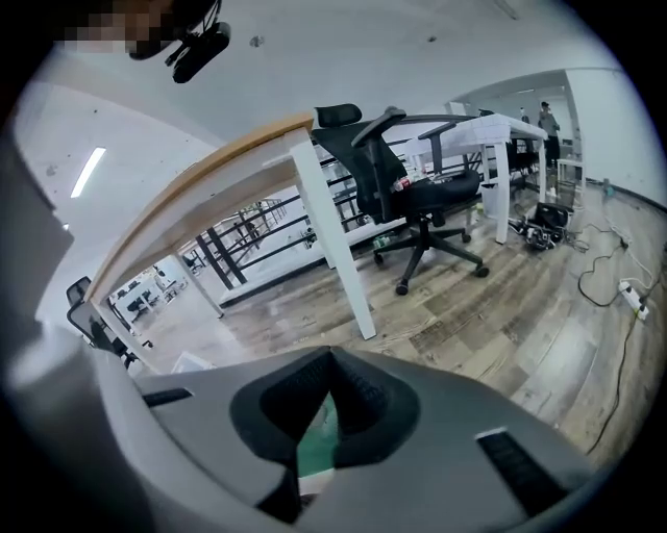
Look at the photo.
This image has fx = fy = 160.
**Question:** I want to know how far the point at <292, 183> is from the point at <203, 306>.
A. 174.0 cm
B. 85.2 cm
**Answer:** A. 174.0 cm

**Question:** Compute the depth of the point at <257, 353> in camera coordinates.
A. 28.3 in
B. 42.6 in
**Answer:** A. 28.3 in

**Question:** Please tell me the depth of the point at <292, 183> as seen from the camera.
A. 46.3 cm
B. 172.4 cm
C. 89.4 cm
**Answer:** C. 89.4 cm

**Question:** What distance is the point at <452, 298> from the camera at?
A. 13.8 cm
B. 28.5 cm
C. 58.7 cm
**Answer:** C. 58.7 cm

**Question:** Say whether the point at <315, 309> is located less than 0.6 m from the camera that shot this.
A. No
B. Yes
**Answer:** A. No

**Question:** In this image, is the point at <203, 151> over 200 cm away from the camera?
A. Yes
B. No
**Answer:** A. Yes

